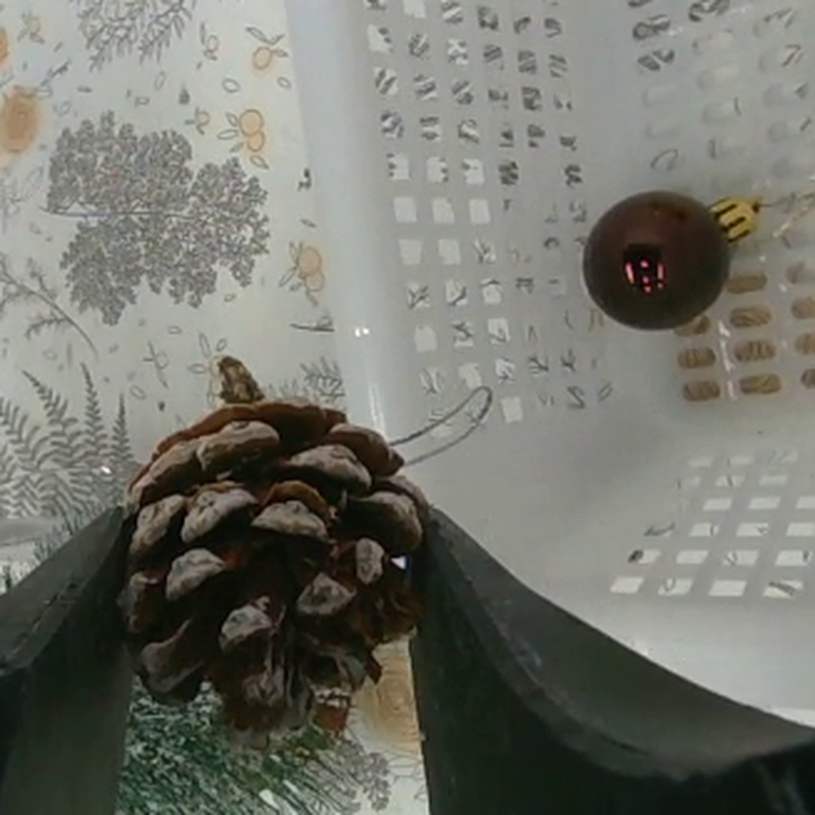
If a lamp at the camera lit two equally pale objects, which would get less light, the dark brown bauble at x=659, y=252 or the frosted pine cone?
the dark brown bauble
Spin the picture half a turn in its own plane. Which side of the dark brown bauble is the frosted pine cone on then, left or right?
right
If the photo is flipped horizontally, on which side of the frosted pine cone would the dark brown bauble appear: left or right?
left
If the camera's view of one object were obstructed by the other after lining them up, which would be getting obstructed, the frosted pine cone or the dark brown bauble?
the dark brown bauble
